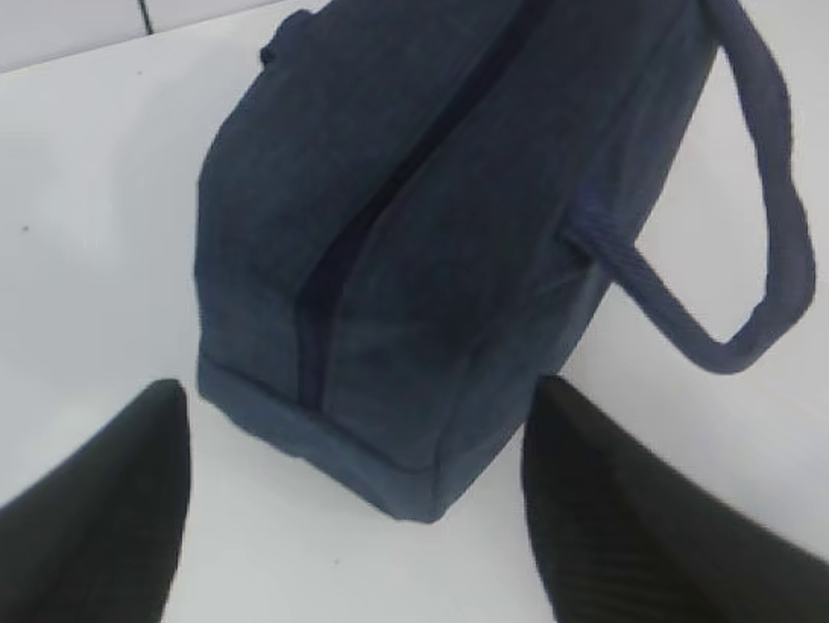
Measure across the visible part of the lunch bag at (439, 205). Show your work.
True span ≈ 19.6 cm
Edges: (201, 322), (766, 46)
Span in pixels = √((766 − 201)² + (322 − 46)²) = 629 px
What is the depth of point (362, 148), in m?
0.19
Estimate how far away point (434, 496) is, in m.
0.26
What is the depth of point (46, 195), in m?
0.37
